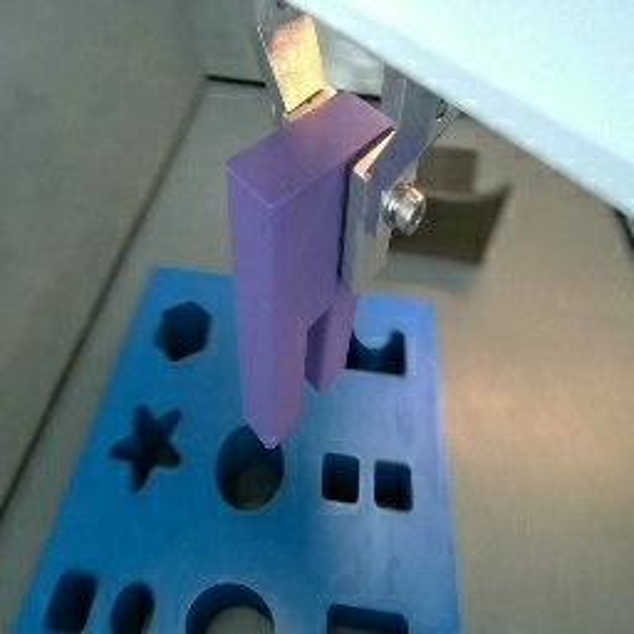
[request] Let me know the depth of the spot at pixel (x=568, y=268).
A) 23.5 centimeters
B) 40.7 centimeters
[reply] B) 40.7 centimeters
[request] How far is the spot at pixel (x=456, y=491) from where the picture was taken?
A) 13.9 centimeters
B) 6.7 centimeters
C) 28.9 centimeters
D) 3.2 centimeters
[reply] C) 28.9 centimeters
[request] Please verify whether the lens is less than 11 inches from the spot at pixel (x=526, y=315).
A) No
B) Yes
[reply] A) No
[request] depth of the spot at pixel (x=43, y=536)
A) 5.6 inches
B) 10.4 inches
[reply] B) 10.4 inches
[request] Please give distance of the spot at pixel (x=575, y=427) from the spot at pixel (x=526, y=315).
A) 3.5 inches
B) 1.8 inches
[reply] A) 3.5 inches
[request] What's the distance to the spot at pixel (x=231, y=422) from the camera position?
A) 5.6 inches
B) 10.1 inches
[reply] B) 10.1 inches
